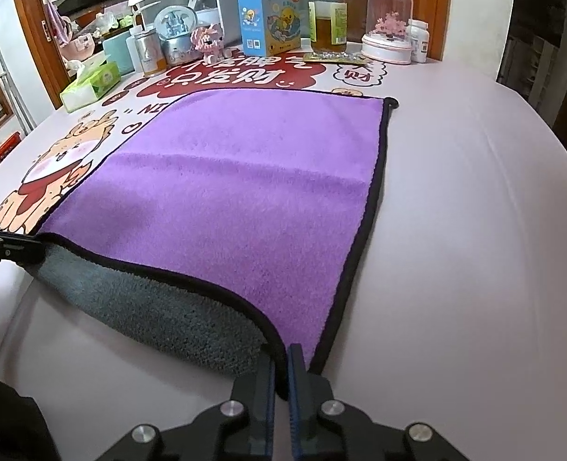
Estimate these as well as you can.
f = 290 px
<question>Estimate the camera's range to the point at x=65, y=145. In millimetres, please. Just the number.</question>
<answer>360</answer>
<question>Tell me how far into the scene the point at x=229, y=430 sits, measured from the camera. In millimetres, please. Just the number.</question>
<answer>63</answer>
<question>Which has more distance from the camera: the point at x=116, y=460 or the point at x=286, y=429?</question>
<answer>point at x=286, y=429</answer>
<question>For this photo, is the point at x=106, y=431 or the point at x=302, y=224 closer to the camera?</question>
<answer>point at x=106, y=431</answer>
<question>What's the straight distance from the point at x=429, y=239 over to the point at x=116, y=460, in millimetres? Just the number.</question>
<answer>210</answer>
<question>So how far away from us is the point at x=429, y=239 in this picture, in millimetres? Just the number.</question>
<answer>186</answer>
